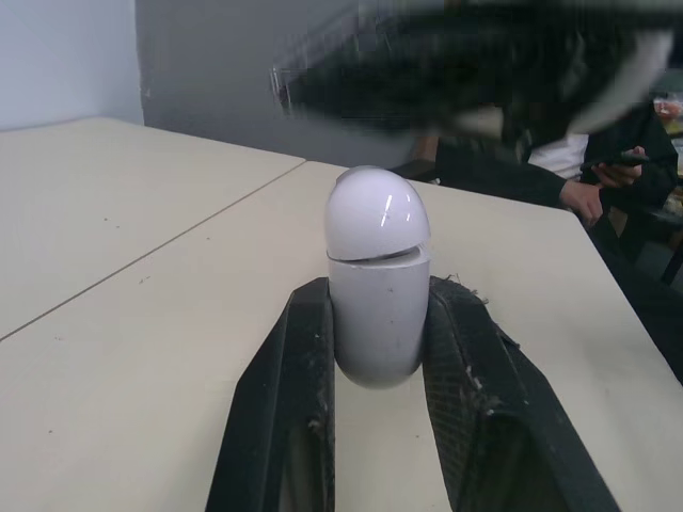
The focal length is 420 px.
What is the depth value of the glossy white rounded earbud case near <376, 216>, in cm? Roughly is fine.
About 7 cm
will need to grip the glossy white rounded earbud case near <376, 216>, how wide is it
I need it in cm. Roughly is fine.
About 2 cm
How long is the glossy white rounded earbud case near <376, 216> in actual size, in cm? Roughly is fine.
About 4 cm
